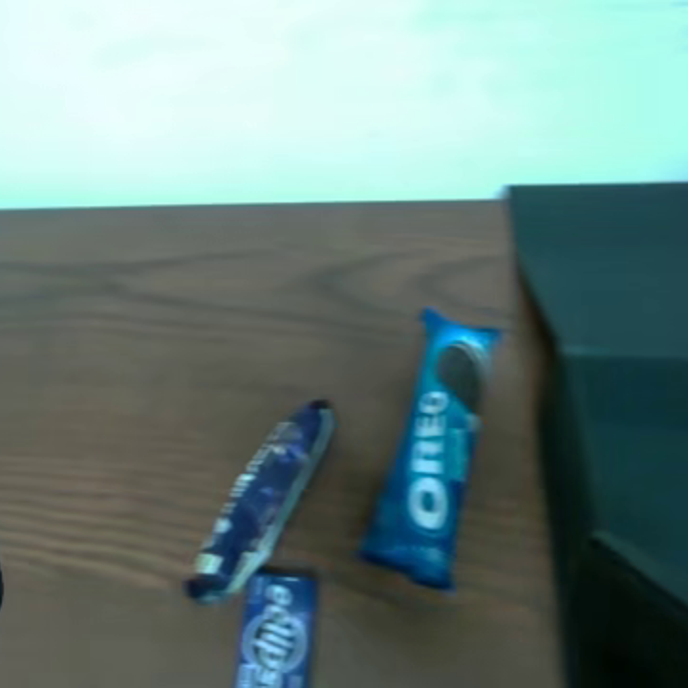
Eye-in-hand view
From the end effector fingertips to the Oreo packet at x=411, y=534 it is 26.6 centimetres.
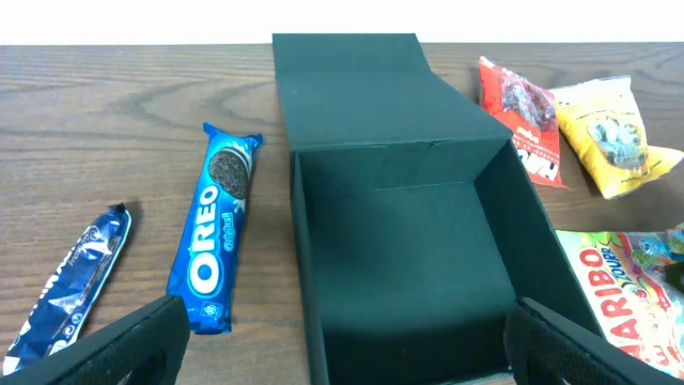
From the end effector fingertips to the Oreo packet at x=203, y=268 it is 19.7 centimetres.
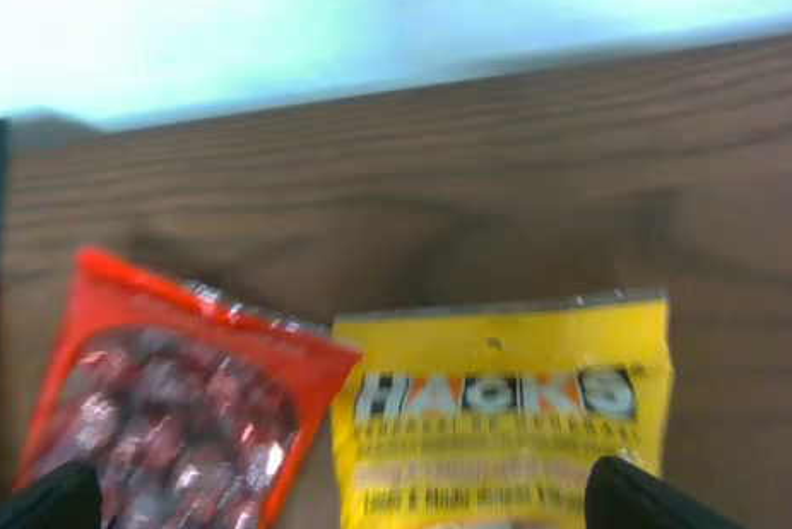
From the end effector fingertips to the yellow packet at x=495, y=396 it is 9.8 centimetres.
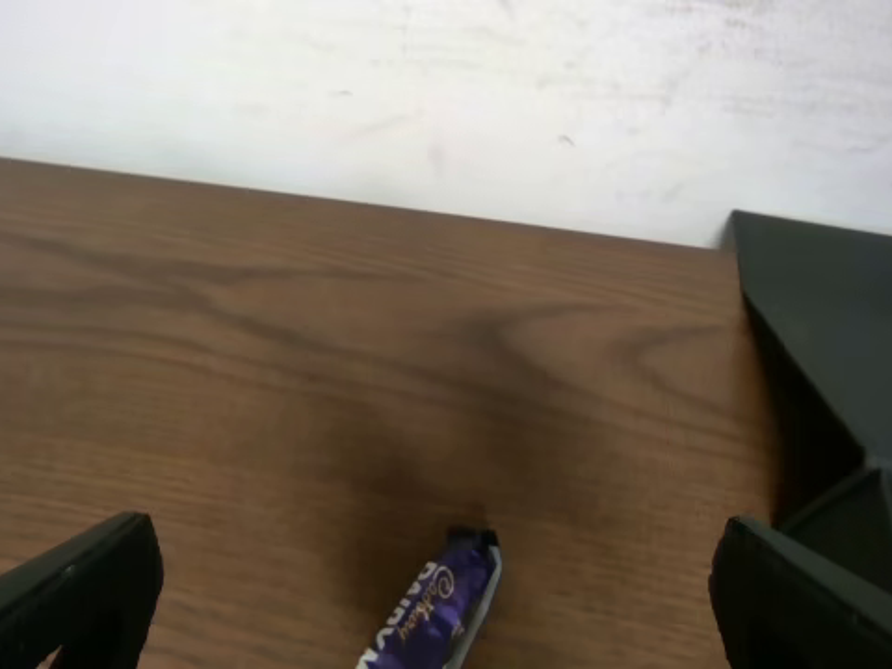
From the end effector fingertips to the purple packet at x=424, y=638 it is 16.9 centimetres.
